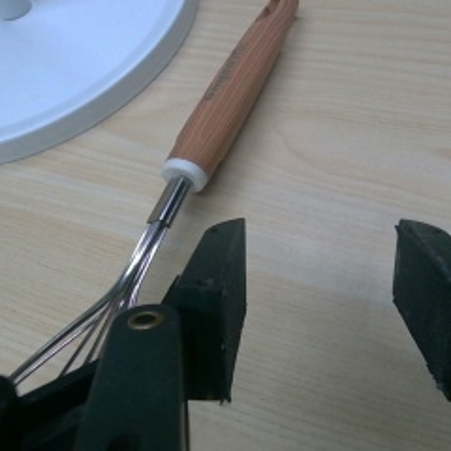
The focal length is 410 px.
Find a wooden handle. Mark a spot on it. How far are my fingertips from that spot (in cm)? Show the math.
Where the fingertips would meet: at (319, 248), depth ≈ 11.2 cm
Wooden handle: at (209, 134), depth ≈ 15.9 cm
Ahead = object depth − fingertip depth = 15.9 − 11.2 = 4.7 cm
Right of the fingertips ≈ -3.9 cm
Down from the fingertips ≈ -4.2 cm
Straight-line distance = √(ahead² + right² + down²) = √(4.7² + (-3.9)² + (-4.2)²) = 7.4 cm
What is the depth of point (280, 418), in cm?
13.1
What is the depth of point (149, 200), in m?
0.18
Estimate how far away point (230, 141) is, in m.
0.17
